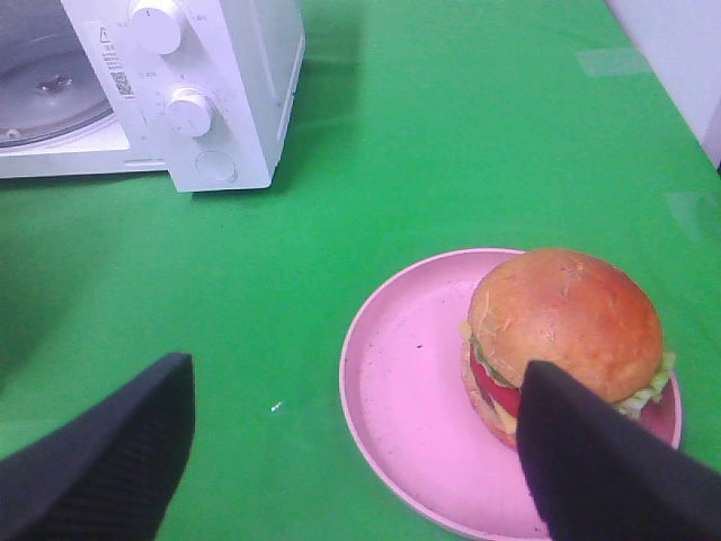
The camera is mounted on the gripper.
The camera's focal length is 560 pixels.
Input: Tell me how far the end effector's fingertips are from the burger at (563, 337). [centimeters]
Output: I estimate 18.0 cm.
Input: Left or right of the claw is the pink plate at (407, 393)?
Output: Confirmed: right.
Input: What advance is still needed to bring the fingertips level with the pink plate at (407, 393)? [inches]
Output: Estimated 8.6 in.
